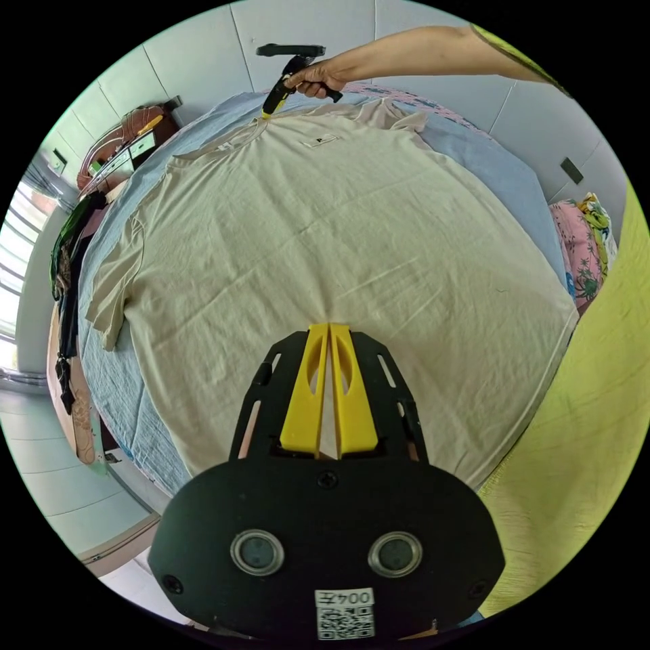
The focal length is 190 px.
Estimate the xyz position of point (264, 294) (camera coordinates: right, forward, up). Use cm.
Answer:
(-8.2, 23.4, 4.6)

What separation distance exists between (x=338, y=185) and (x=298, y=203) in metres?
0.075

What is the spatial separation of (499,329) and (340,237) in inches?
10.53

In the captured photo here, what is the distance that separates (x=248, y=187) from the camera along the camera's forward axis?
0.275 metres

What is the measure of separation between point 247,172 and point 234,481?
45.4cm

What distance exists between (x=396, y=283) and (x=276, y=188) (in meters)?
0.259

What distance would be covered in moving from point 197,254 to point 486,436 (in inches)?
20.52

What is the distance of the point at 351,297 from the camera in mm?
227

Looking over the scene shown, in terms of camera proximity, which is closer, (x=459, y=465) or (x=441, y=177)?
(x=459, y=465)

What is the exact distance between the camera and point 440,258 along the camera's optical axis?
23.0 centimetres

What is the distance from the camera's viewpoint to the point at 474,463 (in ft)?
0.596

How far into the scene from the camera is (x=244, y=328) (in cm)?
22.7

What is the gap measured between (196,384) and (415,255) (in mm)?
345

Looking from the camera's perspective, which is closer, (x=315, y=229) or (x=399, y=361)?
(x=399, y=361)

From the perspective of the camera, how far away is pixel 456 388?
0.203 m

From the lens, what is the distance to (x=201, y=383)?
0.215 metres

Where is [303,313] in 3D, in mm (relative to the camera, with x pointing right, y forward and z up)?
(-30, 227, 20)

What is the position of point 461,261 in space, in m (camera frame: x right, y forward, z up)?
(0.194, 0.228, 0.101)

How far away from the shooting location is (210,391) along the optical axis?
0.213 m

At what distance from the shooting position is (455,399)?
20.0 centimetres
